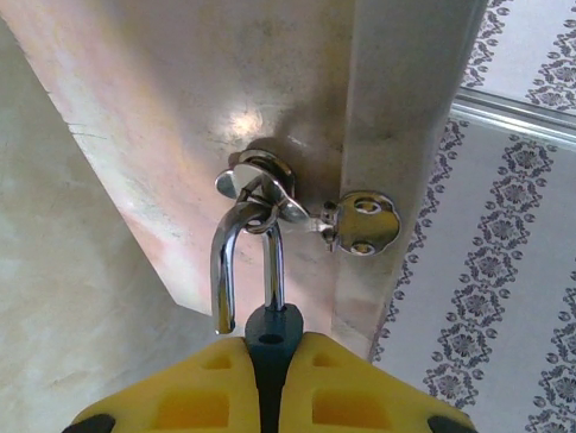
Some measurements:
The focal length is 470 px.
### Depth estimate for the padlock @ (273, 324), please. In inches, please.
~3.7 inches

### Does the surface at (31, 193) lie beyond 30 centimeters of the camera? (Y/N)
N

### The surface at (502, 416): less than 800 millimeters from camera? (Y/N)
Y

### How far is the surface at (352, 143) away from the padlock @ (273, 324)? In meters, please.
~0.040 meters

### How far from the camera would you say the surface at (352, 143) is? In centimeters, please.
~7.7 centimeters

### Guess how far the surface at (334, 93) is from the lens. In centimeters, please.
~7.0 centimeters

